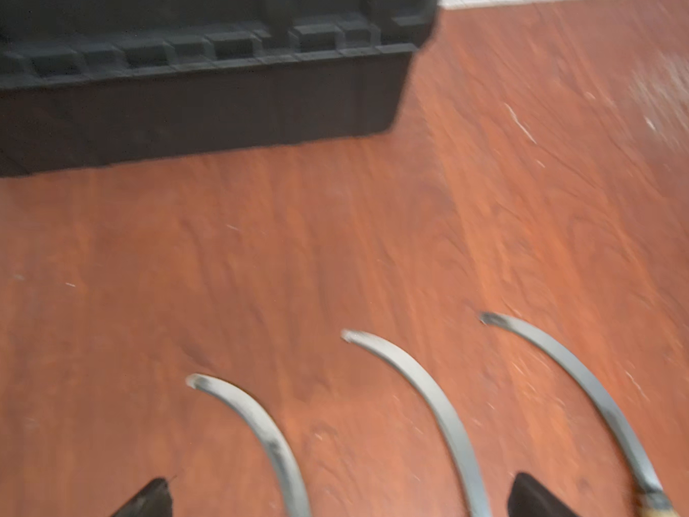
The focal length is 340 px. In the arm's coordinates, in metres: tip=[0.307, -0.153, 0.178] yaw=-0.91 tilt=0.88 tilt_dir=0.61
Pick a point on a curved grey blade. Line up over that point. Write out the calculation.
Curved grey blade: at (219, 388)
Spot straight below the gripper: (331, 465)
Gap right in the picture ≈ -0.086 m
Gap up in the picture ≈ 0.051 m
Picture right, in the arm's axes = (cos(yaw), sin(yaw)) = (cos(-0.91), sin(-0.91)) = (0.614, -0.790)
Picture up, in the arm's axes = (-sin(yaw), cos(yaw)) = (0.790, 0.614)
Move = gap right × picture right + gap up × picture up = -0.086 × (0.614, -0.790) + 0.051 × (0.790, 0.614) = (-0.013, 0.099) m
New position = tip + move = (0.307, -0.153) + (-0.013, 0.099) = (0.294, -0.054) m
Length of the move = √((-0.013)² + 0.099²) = 0.100 m
Lined up to begin with (within 0.02 m)? 0.100 ≥ 0.02, so no
